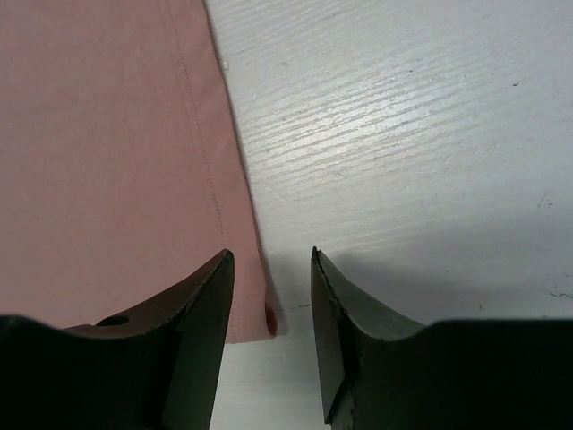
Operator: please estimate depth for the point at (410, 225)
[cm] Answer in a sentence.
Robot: The distance between the lens and the point at (410, 225) is 16cm.
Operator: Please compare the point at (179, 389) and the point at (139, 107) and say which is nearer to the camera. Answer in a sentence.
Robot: Between the point at (139, 107) and the point at (179, 389), the nearer to the camera turns out to be the point at (179, 389).
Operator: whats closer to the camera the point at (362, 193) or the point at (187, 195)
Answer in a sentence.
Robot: Of the point at (362, 193) and the point at (187, 195), the one in front from the camera's view is the point at (362, 193).
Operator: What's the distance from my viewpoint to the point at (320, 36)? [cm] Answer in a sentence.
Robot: The distance between the lens and the point at (320, 36) is 16cm.
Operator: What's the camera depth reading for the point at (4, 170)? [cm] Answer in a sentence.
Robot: The depth of the point at (4, 170) is 23cm.
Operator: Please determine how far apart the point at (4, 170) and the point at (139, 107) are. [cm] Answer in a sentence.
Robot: The 3D distance between the point at (4, 170) and the point at (139, 107) comes to 12cm.
